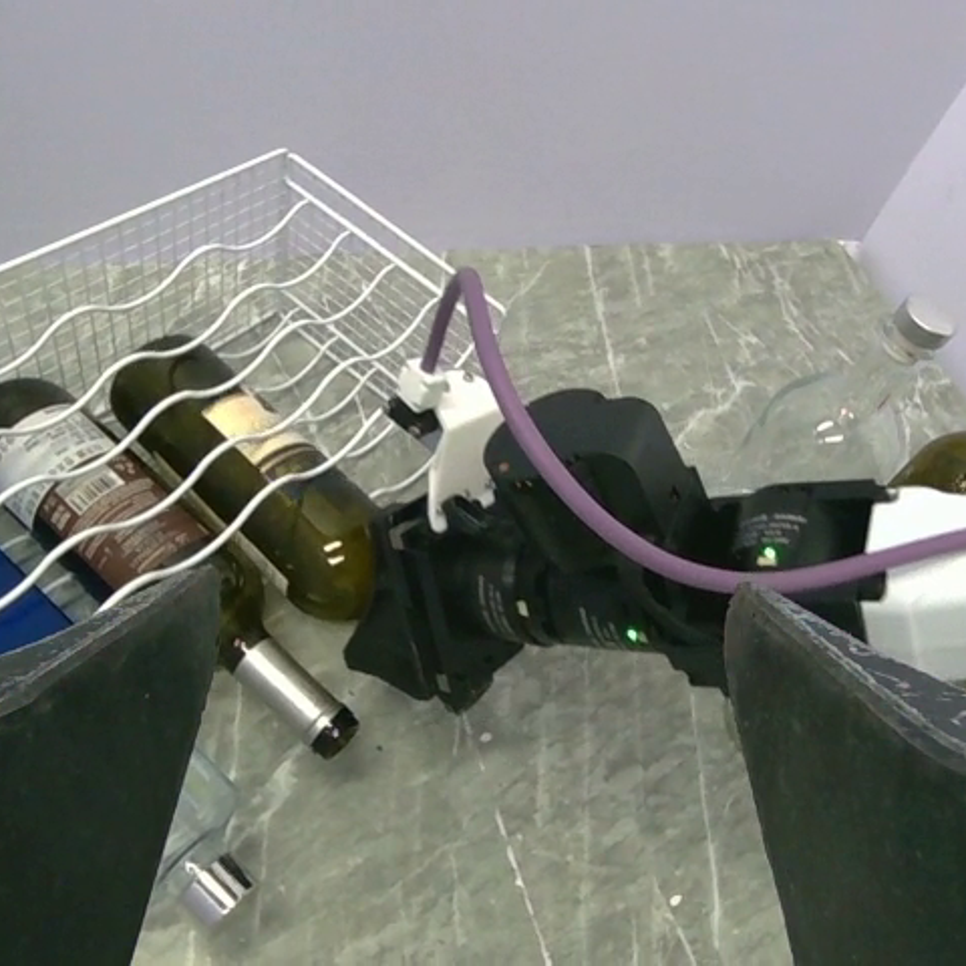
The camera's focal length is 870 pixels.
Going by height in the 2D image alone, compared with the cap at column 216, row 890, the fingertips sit higher.
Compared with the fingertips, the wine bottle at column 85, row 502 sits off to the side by 0.226 meters to the left.
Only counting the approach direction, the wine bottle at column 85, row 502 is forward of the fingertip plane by 0.209 meters.
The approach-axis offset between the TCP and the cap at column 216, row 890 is 0.024 meters.
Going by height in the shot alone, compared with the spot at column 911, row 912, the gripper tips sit higher.
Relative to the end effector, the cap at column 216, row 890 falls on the left.
